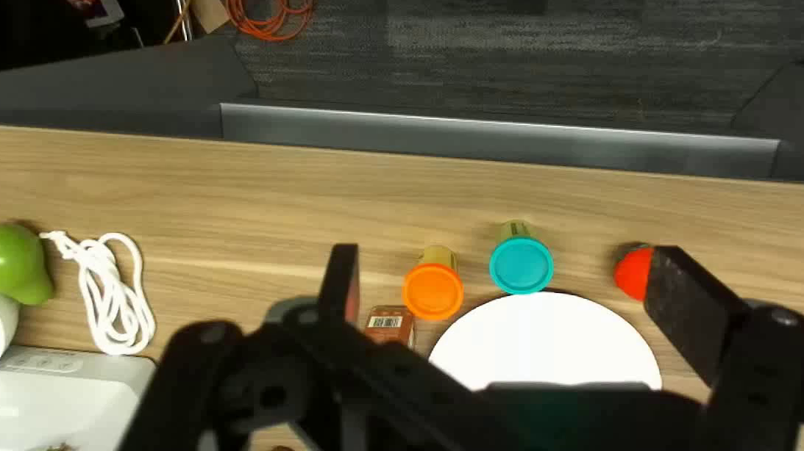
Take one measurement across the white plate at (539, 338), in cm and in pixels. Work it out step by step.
Actual span ~ 18.4 cm
Edges: (438, 341), (643, 340)
Span in pixels = sqrt((643 - 438)**2 + (341 - 340)**2) = 205 px
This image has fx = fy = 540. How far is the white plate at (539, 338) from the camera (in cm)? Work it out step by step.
Depth = focal length * actual span / span in pixels = 540 * 18.4 / 205 = 48.5 cm
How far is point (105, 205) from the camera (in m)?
0.535
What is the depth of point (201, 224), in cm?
52.6
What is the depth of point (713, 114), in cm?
146.7
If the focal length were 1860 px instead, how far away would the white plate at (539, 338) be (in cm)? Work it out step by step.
Depth = focal length * actual span / span in pixels = 1860 * 18.4 / 205 = 166.9 cm
